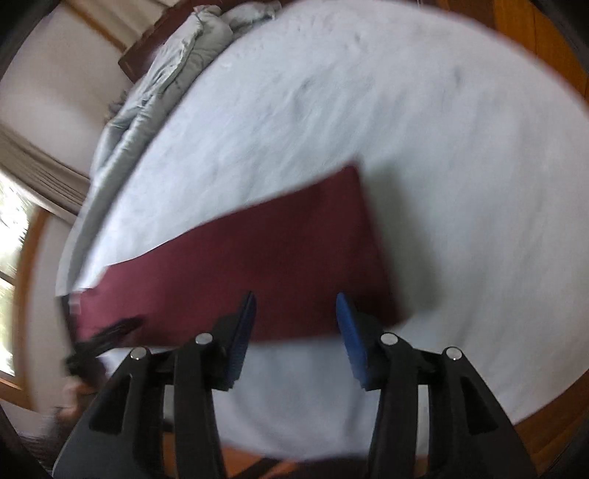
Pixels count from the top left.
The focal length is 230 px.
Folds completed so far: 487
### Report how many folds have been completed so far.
487 folds

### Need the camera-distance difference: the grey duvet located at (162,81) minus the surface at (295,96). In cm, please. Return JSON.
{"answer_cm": 40.2}

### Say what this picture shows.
A dark red cloth lies on a pale, bed-like surface, with black gripper fingers in the foreground.

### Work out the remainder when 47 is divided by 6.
The remainder is 5.

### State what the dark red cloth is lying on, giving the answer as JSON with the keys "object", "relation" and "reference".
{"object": "dark red cloth", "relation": "on", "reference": "pale bed-like surface"}

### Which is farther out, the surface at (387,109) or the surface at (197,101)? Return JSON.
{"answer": "surface at (197,101)"}

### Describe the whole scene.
A broad pale surface that looks like a bed fills most of the tilted view, with a dark red cloth spread across it and rumpled light fabric along its far edge. Black gripper fingers reach in from the bottom, and another dark gripper-like device is at the left near the cloth. A bright window is at the left edge, and brown wood shows at the upper right and along the bottom.

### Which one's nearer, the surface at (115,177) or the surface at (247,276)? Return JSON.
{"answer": "surface at (247,276)"}

